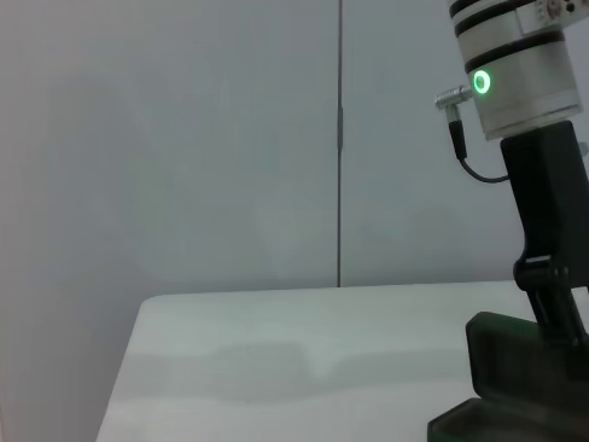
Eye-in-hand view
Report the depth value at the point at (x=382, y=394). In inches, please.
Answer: 21.7 in
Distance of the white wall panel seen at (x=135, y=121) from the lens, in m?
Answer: 0.754 m
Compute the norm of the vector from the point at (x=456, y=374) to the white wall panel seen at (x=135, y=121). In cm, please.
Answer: 40.6 cm
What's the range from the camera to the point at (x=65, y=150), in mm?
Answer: 752 mm
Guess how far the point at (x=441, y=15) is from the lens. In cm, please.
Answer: 76.7 cm
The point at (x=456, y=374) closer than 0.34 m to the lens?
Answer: nope
